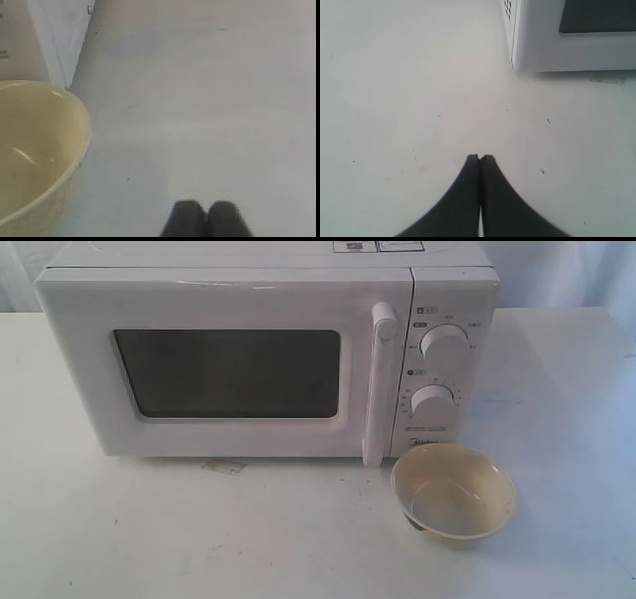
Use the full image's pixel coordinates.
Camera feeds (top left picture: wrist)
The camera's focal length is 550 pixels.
> Of the point at (182, 216) and the point at (49, 27), is the latter farther from the camera?
Yes
> Of the point at (254, 41) and the point at (304, 196), is the latter farther from the camera?
No
> Of the point at (79, 81) and the point at (46, 7), is the latter farther from the camera?
No
